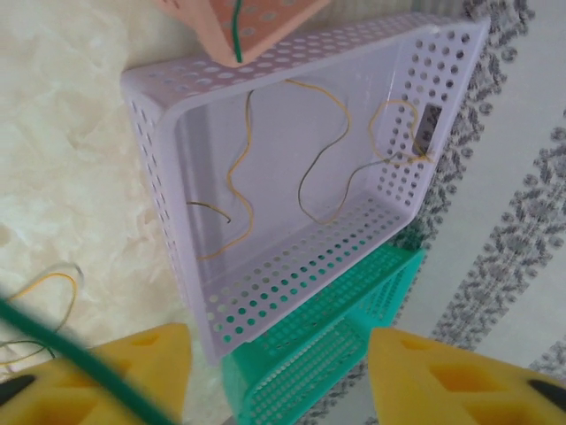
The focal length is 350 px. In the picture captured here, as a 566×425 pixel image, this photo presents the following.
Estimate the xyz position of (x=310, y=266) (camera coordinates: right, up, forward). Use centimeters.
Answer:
(3.9, -5.9, 40.7)

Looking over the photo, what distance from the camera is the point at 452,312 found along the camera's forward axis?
23.08 inches

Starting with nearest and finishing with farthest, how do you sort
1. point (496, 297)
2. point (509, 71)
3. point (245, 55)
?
point (245, 55) → point (509, 71) → point (496, 297)

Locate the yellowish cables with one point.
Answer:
[229, 178]

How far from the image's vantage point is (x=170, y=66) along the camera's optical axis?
8.35 inches

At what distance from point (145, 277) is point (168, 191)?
0.544 feet

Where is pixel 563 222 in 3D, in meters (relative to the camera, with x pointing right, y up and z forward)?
(0.325, -0.008, 0.390)

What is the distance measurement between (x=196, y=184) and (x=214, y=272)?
0.389ft

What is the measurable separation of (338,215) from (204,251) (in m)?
0.200

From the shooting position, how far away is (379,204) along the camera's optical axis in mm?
489

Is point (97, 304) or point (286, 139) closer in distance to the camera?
point (97, 304)

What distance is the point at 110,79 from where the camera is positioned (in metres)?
0.209

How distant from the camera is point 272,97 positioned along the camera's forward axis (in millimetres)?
300

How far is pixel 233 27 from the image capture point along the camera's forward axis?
0.167 meters

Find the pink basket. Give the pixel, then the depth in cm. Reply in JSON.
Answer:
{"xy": [265, 27], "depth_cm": 17.3}

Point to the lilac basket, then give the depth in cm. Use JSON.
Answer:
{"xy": [168, 150], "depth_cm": 16.7}

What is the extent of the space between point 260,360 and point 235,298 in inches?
2.91

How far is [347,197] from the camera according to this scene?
0.486 meters

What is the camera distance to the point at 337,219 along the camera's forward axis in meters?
0.467

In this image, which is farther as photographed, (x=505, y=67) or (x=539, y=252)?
(x=539, y=252)
